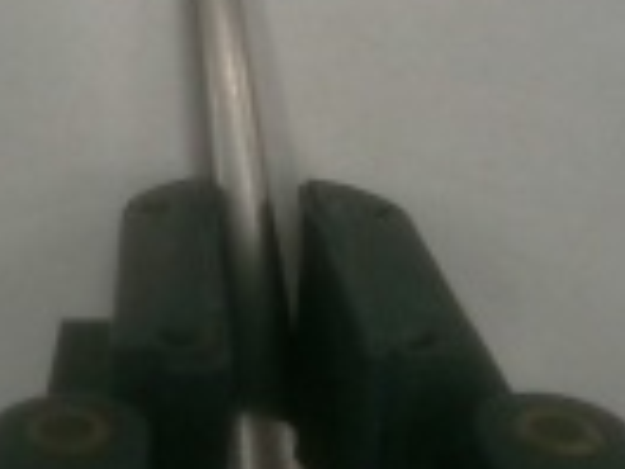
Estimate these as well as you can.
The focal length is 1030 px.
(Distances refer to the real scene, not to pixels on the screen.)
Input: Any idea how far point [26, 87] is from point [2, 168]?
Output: approximately 9 millimeters
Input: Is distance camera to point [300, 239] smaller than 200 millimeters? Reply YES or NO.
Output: YES
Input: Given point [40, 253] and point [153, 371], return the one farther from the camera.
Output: point [40, 253]
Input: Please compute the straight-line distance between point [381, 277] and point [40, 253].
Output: approximately 45 millimeters
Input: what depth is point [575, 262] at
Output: approximately 116 millimeters
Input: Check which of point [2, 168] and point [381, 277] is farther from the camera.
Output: point [2, 168]
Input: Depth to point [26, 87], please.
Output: approximately 108 millimeters
